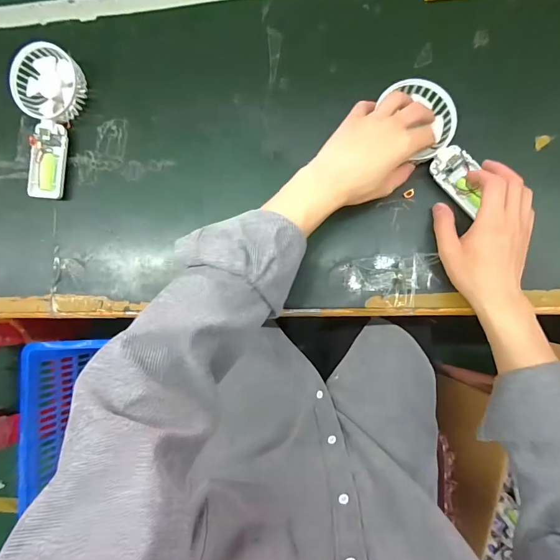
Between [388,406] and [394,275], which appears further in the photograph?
[388,406]

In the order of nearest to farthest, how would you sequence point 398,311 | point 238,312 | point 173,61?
point 238,312
point 398,311
point 173,61

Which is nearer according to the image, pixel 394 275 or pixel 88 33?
pixel 394 275

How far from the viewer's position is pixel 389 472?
38.9 centimetres

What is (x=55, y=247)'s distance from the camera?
0.47 meters

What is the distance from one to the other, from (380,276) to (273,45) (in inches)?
12.71

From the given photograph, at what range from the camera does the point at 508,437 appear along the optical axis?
33.7 centimetres

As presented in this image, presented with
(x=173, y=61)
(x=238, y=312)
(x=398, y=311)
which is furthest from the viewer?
(x=173, y=61)

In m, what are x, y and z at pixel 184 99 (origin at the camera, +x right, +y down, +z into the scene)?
(-0.122, -0.233, 0.459)

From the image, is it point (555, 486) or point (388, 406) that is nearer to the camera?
point (555, 486)

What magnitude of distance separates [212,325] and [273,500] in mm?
236

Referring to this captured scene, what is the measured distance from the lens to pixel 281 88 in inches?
17.65

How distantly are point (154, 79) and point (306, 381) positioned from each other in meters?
0.46

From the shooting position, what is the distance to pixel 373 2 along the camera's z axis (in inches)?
16.89

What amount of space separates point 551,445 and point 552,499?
4.8 cm

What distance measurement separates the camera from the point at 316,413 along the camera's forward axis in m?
0.48

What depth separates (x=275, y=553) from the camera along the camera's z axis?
299 millimetres

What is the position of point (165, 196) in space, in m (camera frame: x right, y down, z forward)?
(-0.146, -0.107, 0.454)

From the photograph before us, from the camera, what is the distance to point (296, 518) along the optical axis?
0.36 meters

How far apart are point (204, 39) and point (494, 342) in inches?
19.69

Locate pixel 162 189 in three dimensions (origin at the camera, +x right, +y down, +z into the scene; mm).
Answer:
(-151, -116, 456)

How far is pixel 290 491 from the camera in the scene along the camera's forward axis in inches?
15.41

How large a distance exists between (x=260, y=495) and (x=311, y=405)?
0.468 feet
